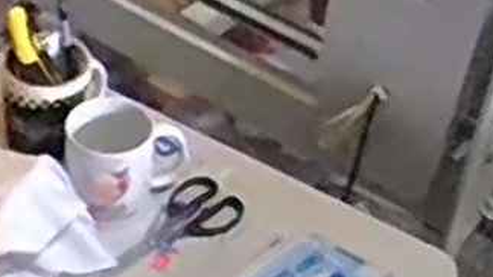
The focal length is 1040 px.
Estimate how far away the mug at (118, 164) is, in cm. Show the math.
Edges: (109, 92), (109, 221)
True span ≈ 12.1 cm
Span in pixels = 221 − 92 = 129 px
Depth = focal length × true span / span in pixels = 1040 × 12.1 / 129 = 97.6 cm
